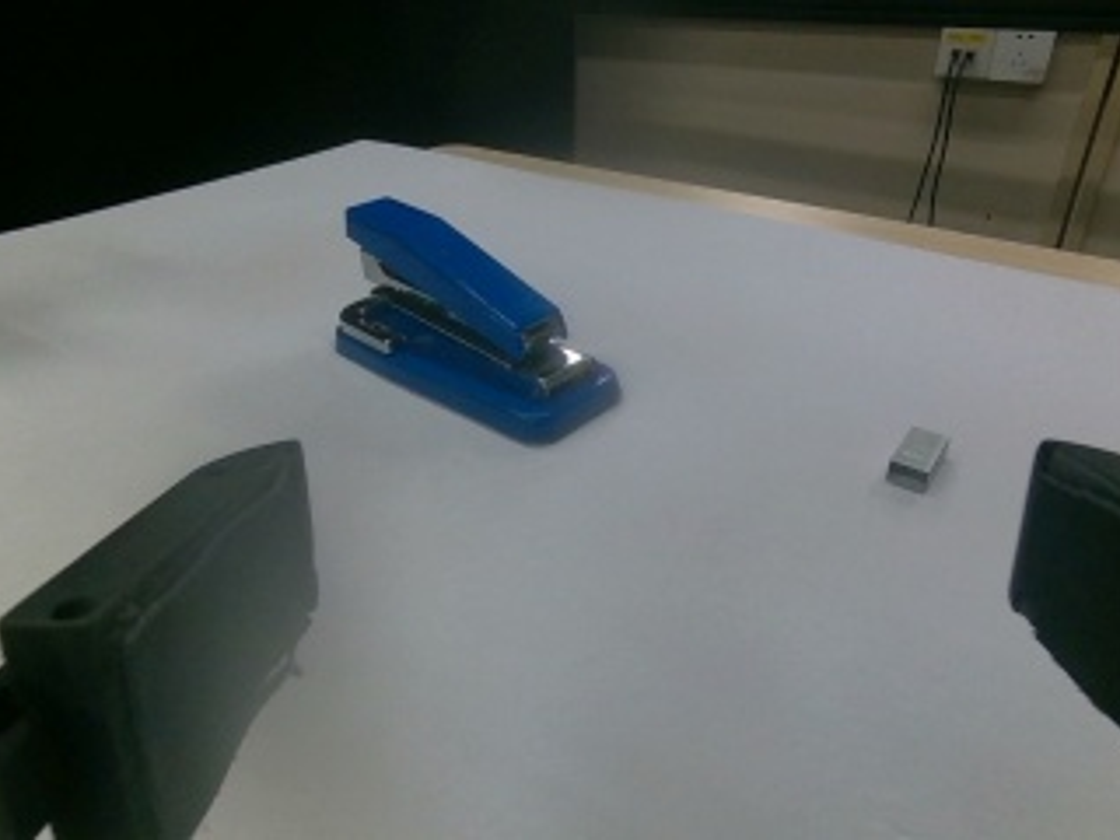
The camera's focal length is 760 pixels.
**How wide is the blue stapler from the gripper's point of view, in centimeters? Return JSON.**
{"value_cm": 5.6}

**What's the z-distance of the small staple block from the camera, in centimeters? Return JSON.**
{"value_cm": 24.9}

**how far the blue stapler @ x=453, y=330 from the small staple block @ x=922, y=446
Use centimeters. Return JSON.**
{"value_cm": 17.6}

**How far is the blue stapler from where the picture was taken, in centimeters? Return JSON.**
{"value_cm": 29.9}

